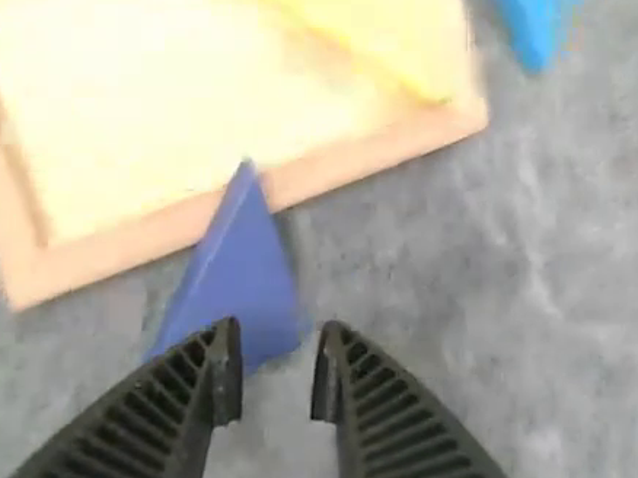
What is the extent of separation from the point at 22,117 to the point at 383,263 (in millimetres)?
94

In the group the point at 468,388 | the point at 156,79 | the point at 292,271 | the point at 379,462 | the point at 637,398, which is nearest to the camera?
the point at 379,462

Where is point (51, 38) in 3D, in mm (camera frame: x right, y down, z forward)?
(-57, -42, 138)

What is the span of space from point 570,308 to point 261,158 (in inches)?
4.19

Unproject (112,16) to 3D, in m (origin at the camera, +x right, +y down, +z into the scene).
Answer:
(-0.045, -0.048, 0.142)

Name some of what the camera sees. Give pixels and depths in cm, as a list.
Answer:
- dark-blue triangle [239,267]: 14.5 cm

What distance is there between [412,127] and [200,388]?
88 mm

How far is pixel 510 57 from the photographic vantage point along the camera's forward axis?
7.19 inches

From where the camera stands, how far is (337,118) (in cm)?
16.1

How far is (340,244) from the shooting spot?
0.170 meters

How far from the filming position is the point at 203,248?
145 millimetres

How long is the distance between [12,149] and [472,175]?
11.6 cm

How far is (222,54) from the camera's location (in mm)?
150

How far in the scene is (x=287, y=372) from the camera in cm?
16.8

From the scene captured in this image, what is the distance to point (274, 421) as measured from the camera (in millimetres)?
168

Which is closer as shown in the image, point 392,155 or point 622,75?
point 392,155

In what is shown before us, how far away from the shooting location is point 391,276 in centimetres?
17.6

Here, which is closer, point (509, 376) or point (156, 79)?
point (156, 79)
